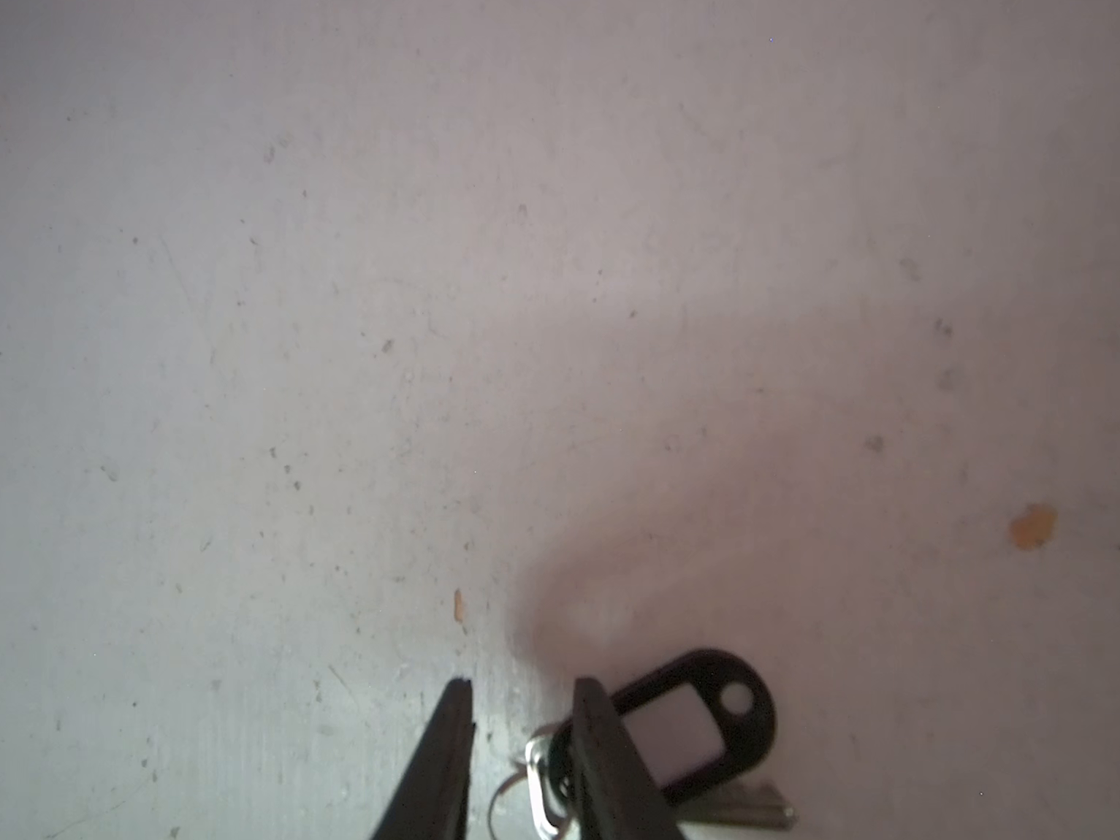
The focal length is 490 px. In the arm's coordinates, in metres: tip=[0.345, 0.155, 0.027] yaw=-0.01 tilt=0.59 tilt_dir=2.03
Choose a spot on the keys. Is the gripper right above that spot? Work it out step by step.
Keys: pixel (692, 719)
Spot straight below the gripper: (543, 672)
Gap right in the picture ≈ 0.031 m
Gap up in the picture ≈ -0.006 m
Picture right, in the arm's axes = (cos(yaw), sin(yaw)) = (cos(-0.01), sin(-0.01)) = (1.000, -0.010)
Picture up, in the arm's axes = (-sin(yaw), cos(yaw)) = (0.010, 1.000)
Move = gap right × picture right + gap up × picture up = 0.031 × (1.000, -0.010) + (-0.006) × (0.010, 1.000) = (0.031, -0.006) m
Goal = tip + move = (0.345, 0.155) + (0.031, -0.006) = (0.376, 0.149) m
Length of the move = √(0.031² + (-0.006)²) = 0.032 m
Lined up (within 0.02 m)? 0.032 ≥ 0.02, so no
